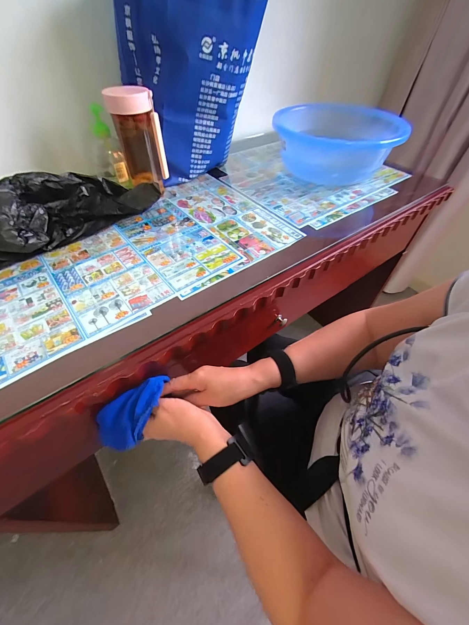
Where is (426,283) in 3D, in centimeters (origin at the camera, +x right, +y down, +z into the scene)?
(101.0, -15.3, 137.4)

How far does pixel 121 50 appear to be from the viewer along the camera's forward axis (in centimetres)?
49.9

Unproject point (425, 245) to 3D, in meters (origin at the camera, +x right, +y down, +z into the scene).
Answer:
(0.912, -0.320, 1.245)

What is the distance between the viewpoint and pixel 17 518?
1.400 ft

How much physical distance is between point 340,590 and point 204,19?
0.770 metres

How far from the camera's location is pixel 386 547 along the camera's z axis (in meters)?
0.174

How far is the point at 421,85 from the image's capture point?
109.8 cm

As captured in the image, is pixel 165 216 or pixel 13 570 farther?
pixel 13 570

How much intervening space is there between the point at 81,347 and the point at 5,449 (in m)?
0.132

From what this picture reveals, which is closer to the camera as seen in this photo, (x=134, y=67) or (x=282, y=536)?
(x=282, y=536)

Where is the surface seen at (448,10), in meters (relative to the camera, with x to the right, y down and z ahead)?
(0.730, -1.032, 0.891)

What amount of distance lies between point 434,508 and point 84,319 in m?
0.428

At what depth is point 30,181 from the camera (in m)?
0.465

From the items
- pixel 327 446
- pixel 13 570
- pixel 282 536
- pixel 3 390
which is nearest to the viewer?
pixel 282 536

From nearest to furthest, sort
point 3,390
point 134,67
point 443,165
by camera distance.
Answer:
1. point 3,390
2. point 134,67
3. point 443,165

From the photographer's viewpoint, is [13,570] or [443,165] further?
[443,165]

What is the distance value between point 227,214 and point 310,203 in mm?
202

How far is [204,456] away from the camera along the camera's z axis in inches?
12.39

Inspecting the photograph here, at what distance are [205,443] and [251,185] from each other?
0.605 m

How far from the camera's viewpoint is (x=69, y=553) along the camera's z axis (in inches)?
30.28

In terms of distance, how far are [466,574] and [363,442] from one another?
0.110 metres

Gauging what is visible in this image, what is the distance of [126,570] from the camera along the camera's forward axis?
2.542 ft

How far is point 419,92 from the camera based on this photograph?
3.703 ft
